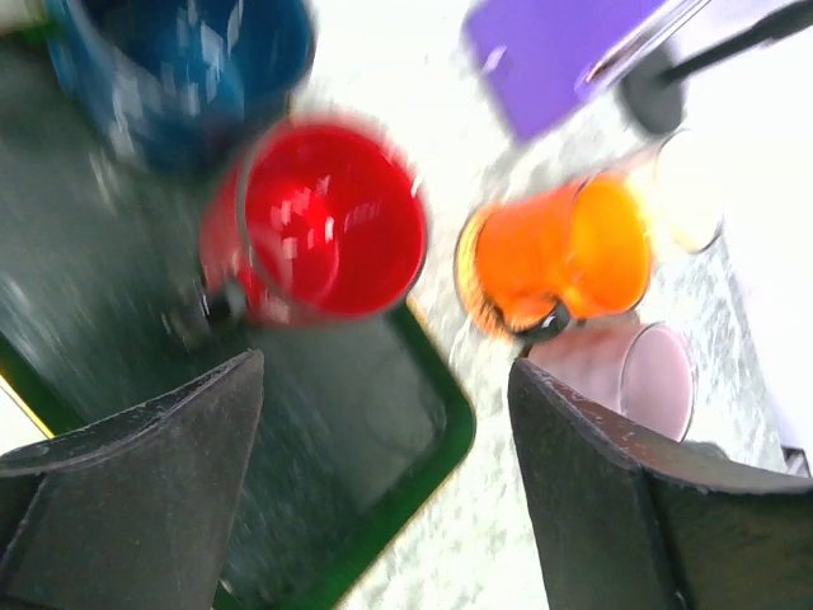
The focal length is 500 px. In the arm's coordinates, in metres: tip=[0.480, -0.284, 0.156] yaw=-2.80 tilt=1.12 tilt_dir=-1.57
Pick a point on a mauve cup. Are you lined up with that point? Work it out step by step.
Mauve cup: at (644, 371)
Where the gripper would land if lowered straight down: (243, 368)
Offset right in the picture ≈ 0.271 m
Offset up in the picture ≈ 0.002 m
Picture right, in the arm's axes = (cos(yaw), sin(yaw)) = (cos(-2.80), sin(-2.80)) = (-0.942, -0.335)
Picture up, in the arm's axes = (-sin(yaw), cos(yaw)) = (0.335, -0.942)
Move = offset right × picture right + offset up × picture up = 0.271 × (-0.942, -0.335) + 0.002 × (0.335, -0.942) = (-0.255, -0.093) m
Goal = tip + move = (0.480, -0.284) + (-0.255, -0.093) = (0.225, -0.377) m
Length of the move = √((-0.255)² + (-0.093)²) = 0.271 m
Lined up (within 0.02 m)? 0.271 ≥ 0.02, so no
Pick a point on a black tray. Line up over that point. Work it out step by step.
Black tray: at (369, 422)
Where the gripper would land if lowered straight down: (243, 368)
Offset right in the picture ≈ 0.077 m
Offset up in the picture ≈ -0.032 m
Picture right, in the arm's axes = (cos(yaw), sin(yaw)) = (cos(-2.80), sin(-2.80)) = (-0.942, -0.335)
Picture up, in the arm's axes = (-sin(yaw), cos(yaw)) = (0.335, -0.942)
Move = offset right × picture right + offset up × picture up = 0.077 × (-0.942, -0.335) + (-0.032) × (0.335, -0.942) = (-0.083, 0.004) m
Goal = tip + move = (0.480, -0.284) + (-0.083, 0.004) = (0.397, -0.280) m
Length of the move = √((-0.083)² + 0.004²) = 0.083 m
Lined up before moving (within 0.02 m)? 0.083 ≥ 0.02, so no
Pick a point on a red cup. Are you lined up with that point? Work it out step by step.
Red cup: at (311, 238)
Where the gripper would land if lowered straight down: (243, 368)
Offset right in the picture ≈ 0.028 m
Offset up in the picture ≈ 0.072 m
Picture right, in the arm's axes = (cos(yaw), sin(yaw)) = (cos(-2.80), sin(-2.80)) = (-0.942, -0.335)
Picture up, in the arm's axes = (-sin(yaw), cos(yaw)) = (0.335, -0.942)
Move = offset right × picture right + offset up × picture up = 0.028 × (-0.942, -0.335) + 0.072 × (0.335, -0.942) = (-0.002, -0.077) m
Goal = tip + move = (0.480, -0.284) + (-0.002, -0.077) = (0.478, -0.361) m
Length of the move = √((-0.002)² + (-0.077)²) = 0.077 m
Lined up (within 0.02 m)? 0.077 ≥ 0.02, so no
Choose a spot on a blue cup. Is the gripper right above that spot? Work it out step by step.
Blue cup: at (173, 79)
Where the gripper would land if lowered straight down: (243, 368)
Offset right in the picture ≈ -0.048 m
Offset up in the picture ≈ 0.145 m
Picture right, in the arm's axes = (cos(yaw), sin(yaw)) = (cos(-2.80), sin(-2.80)) = (-0.942, -0.335)
Picture up, in the arm's axes = (-sin(yaw), cos(yaw)) = (0.335, -0.942)
Move = offset right × picture right + offset up × picture up = -0.048 × (-0.942, -0.335) + 0.145 × (0.335, -0.942) = (0.094, -0.121) m
Goal = tip + move = (0.480, -0.284) + (0.094, -0.121) = (0.574, -0.405) m
Length of the move = √(0.094² + (-0.121)²) = 0.153 m
Lined up (within 0.02 m)? 0.153 ≥ 0.02, so no
